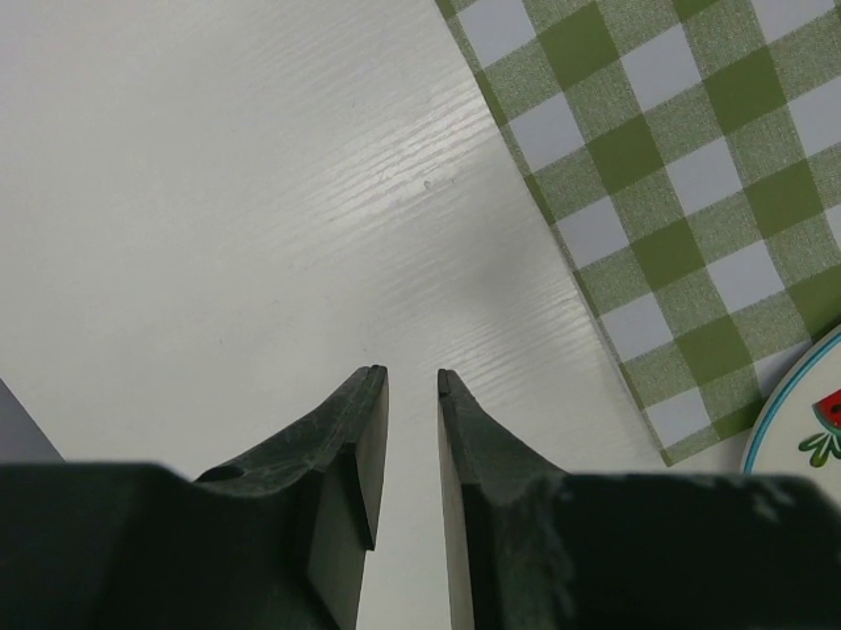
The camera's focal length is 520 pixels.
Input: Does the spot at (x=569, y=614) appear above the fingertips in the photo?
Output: No.
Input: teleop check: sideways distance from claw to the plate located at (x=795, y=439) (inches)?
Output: 7 inches right, roughly.
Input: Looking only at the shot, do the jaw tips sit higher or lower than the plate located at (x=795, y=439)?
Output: The jaw tips are higher in the shot.
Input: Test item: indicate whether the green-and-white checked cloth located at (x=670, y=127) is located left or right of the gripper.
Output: Pretty sure it's right.
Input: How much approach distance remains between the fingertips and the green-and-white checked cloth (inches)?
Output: 4 inches more.
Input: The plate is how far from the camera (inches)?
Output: Around 9 inches.
